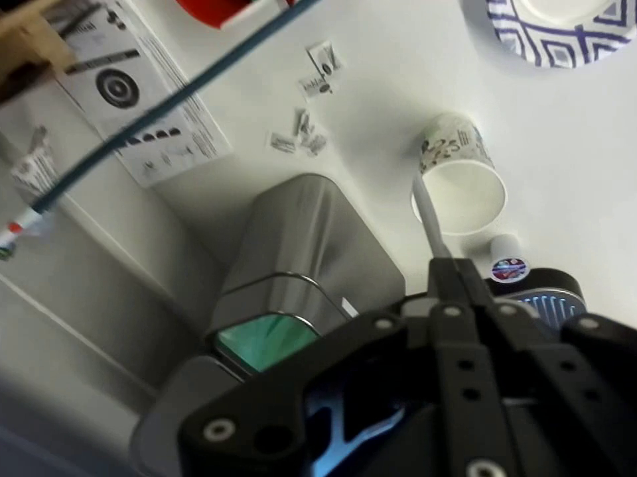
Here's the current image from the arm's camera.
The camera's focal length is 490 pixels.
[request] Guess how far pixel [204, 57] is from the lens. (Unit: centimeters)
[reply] Around 51.0 cm.
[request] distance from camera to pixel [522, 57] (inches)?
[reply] Looks like 16.6 in.
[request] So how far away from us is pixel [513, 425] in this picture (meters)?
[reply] 0.086 m, roughly.
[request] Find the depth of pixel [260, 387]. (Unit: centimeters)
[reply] Pixel [260, 387] sits about 9.8 cm away.
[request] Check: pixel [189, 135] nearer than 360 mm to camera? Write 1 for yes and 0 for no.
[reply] 0
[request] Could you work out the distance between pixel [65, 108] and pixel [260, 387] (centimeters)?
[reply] Roughly 56.9 cm in a straight line.
